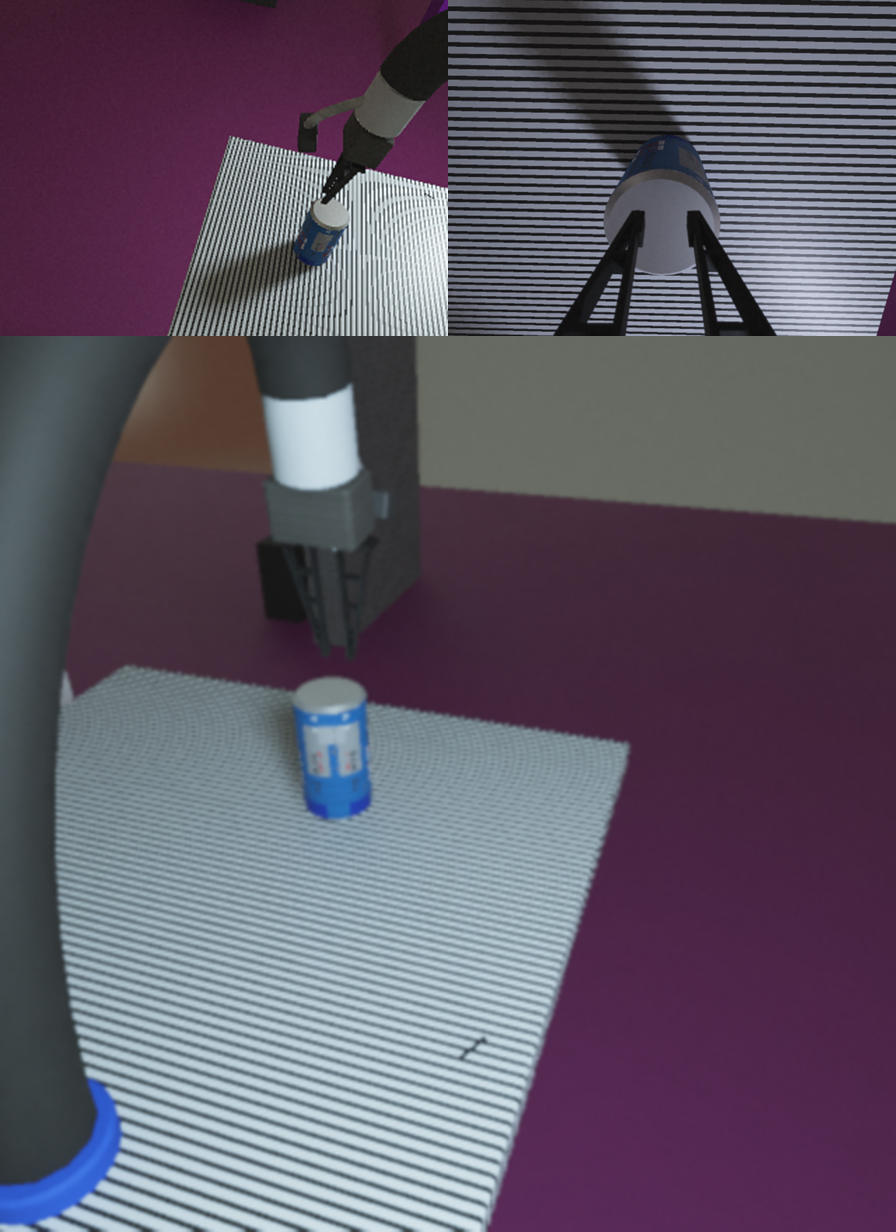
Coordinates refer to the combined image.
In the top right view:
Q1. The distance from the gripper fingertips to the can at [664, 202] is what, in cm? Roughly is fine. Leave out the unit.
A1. 3

